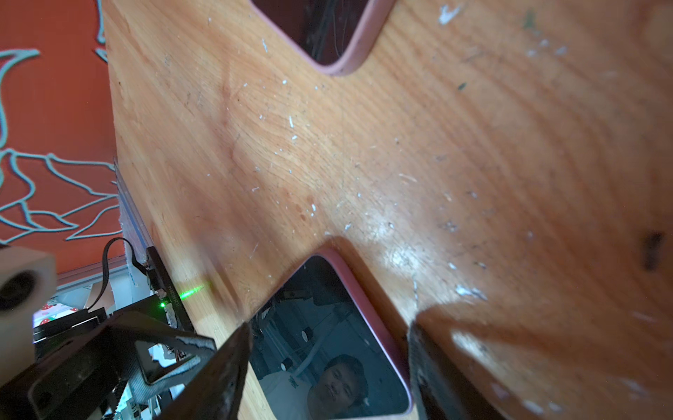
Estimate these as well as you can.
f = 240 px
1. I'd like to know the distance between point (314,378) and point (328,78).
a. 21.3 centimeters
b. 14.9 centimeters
b
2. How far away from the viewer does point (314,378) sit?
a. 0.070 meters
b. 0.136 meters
b
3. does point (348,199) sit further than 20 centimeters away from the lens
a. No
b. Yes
a
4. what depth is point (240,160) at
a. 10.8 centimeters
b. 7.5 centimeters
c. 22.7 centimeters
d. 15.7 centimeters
d
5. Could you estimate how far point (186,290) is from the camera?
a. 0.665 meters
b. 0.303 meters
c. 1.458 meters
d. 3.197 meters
b
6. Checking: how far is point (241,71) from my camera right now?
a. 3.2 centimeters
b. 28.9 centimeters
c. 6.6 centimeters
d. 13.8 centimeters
d
